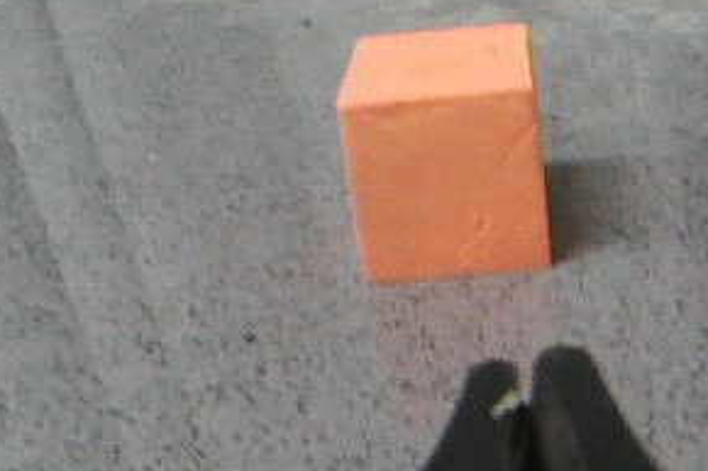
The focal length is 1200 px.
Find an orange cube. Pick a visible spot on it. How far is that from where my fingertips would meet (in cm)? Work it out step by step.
Where the fingertips would meet: pixel (555, 447), depth ~ 11.7 cm
Orange cube: pixel (438, 103), depth ~ 36.0 cm
Forward = object depth - fingertip depth = 36.0 - 11.7 = 24.3 cm
Right of the fingertips ~ -2.9 cm
Down from the fingertips ~ -3.6 cm
Distance = sqrt(forward**2 + right**2 + down**2) = sqrt(24.3**2 + (-2.9)**2 + (-3.6)**2) = 24.7 cm
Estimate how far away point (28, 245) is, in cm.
42.8
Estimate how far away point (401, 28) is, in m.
0.622
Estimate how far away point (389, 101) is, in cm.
36.0
